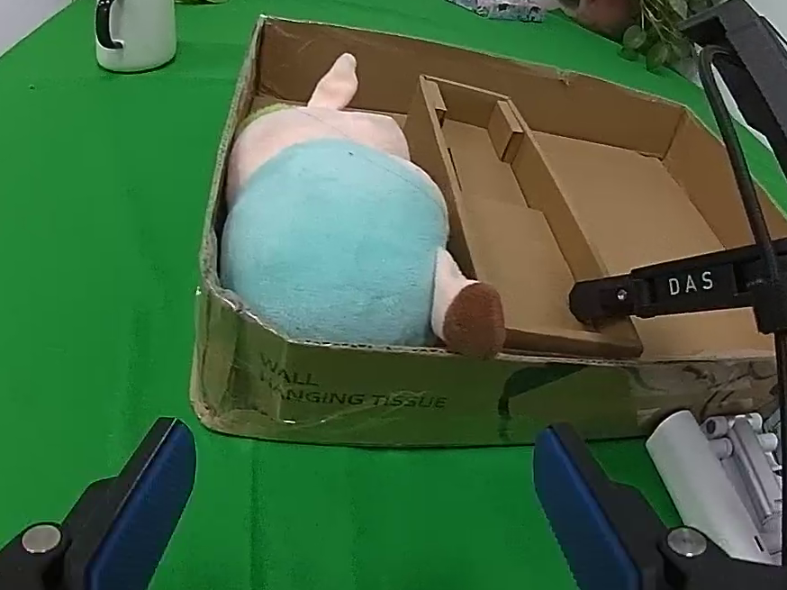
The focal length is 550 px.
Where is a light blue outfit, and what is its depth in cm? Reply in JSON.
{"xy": [336, 232], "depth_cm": 19.7}
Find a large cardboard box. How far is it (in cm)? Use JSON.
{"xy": [601, 200], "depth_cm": 44.3}
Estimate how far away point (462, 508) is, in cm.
22.9
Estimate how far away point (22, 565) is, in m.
0.064
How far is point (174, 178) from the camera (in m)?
0.379
